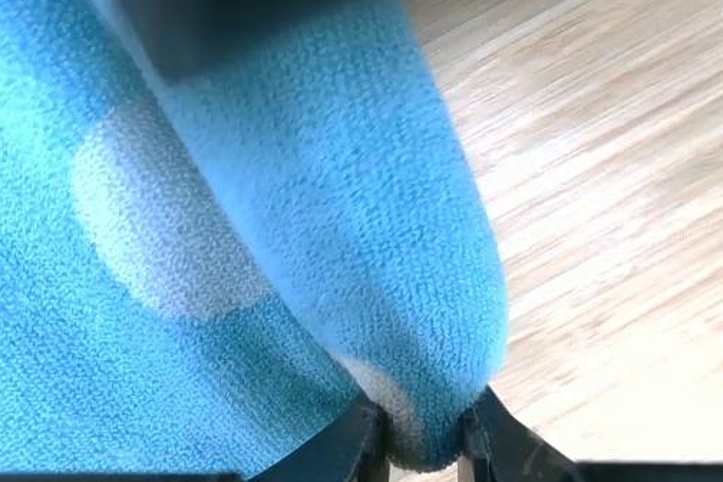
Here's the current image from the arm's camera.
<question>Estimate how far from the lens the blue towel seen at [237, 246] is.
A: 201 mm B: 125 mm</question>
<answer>B</answer>
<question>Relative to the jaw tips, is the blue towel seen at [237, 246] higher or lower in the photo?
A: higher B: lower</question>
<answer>A</answer>
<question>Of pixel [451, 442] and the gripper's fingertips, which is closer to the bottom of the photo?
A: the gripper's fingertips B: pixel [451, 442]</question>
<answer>B</answer>
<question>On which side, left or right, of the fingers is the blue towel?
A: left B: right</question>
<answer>A</answer>
